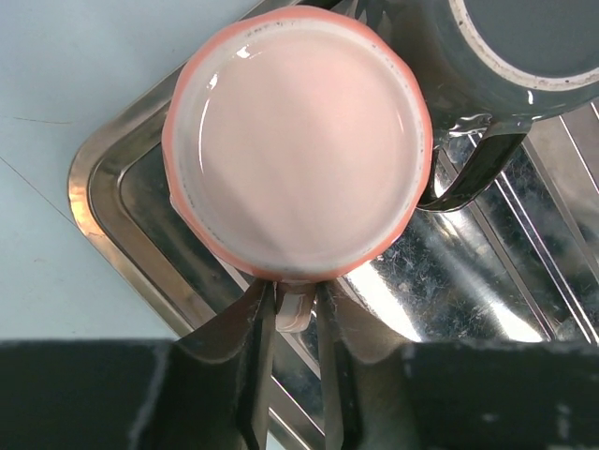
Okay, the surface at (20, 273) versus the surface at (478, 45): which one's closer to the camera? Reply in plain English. The nearer one is the surface at (478, 45).
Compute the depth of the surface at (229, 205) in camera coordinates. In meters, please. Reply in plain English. About 0.108 m.
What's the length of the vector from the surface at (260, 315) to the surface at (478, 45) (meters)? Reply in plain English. Looks like 0.096 m.
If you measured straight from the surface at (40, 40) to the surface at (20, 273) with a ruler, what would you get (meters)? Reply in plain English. It's about 0.116 m.
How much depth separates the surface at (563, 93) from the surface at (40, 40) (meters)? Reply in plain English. Depth difference is 0.061 m.
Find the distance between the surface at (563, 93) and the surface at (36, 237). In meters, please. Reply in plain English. Best guess: 0.234 m.
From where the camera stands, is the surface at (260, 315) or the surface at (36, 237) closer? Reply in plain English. I'd say the surface at (260, 315).
